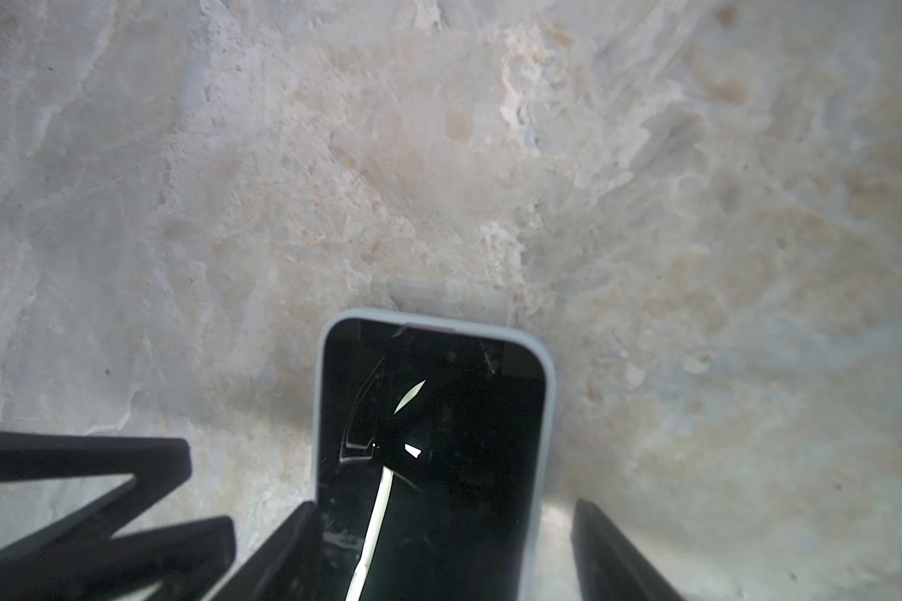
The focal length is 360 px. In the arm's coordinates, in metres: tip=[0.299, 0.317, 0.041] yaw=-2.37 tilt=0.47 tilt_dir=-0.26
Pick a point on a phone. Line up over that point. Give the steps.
Phone: at (433, 392)
Where the gripper would land: (462, 476)
Offset right in the picture: about -0.010 m
Offset up in the picture: about 0.026 m
Picture right, in the arm's axes = (cos(yaw), sin(yaw)) = (cos(-2.37), sin(-2.37)) = (-0.717, -0.697)
Picture up, in the arm's axes = (-sin(yaw), cos(yaw)) = (0.697, -0.717)
Move = offset right * picture right + offset up * picture up = -0.010 * (-0.717, -0.697) + 0.026 * (0.697, -0.717) = (0.025, -0.012) m
New position = tip + move = (0.299, 0.317) + (0.025, -0.012) = (0.324, 0.305) m
Distance to move = sqrt(0.025^2 + (-0.012)^2) = 0.028 m
Lined up before the move (within 0.02 m)? 0.028 >= 0.02, so no
